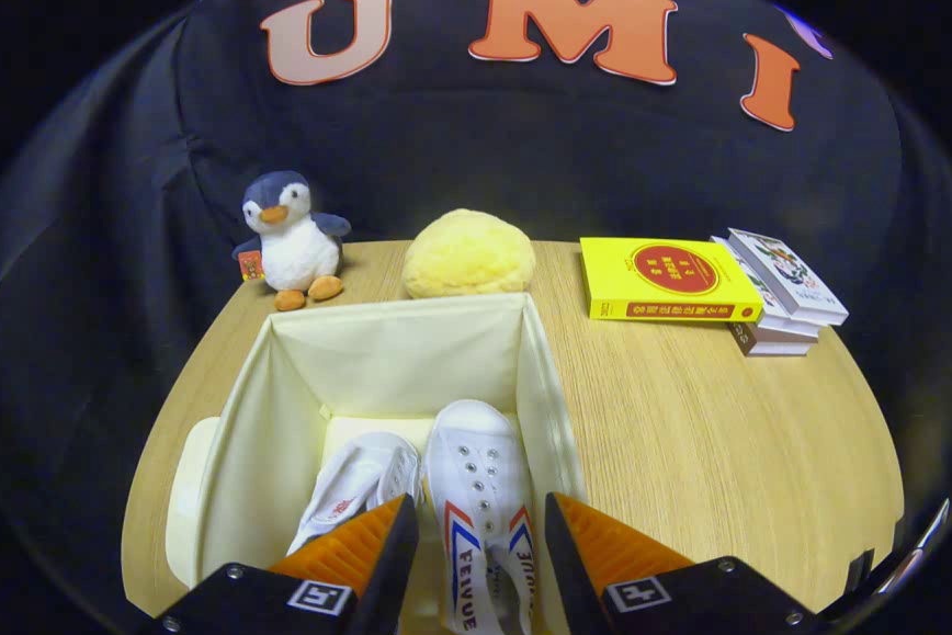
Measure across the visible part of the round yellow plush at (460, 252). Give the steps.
Actual span ≈ 15.8 cm
Opposite edges: (404, 256), (533, 248)
Apparent span = √((533 - 404)² + (256 - 248)²) = 129 px
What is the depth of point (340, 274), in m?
0.555
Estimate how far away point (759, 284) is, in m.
0.428
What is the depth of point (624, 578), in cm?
7.5
